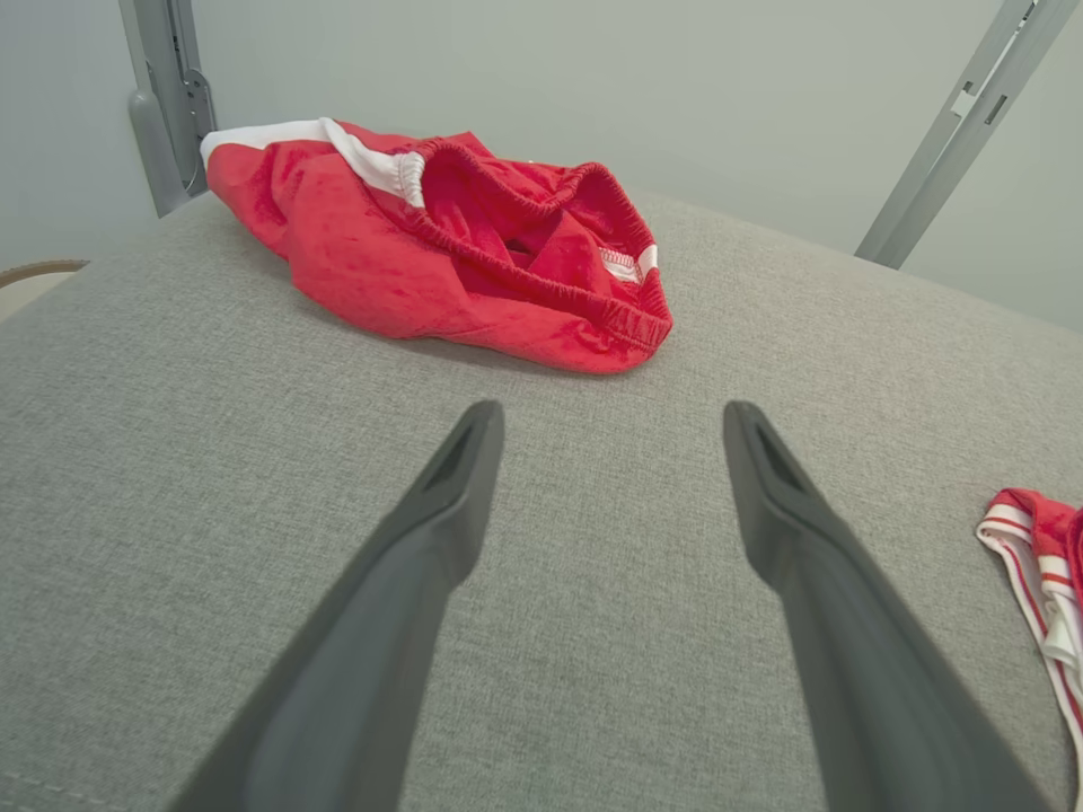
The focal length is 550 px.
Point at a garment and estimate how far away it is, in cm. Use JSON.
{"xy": [452, 244], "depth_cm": 25.7}
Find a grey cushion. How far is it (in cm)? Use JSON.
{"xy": [147, 466], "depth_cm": 19.6}
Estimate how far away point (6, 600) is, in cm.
15.9
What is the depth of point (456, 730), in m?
0.17
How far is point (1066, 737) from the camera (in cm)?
20.4
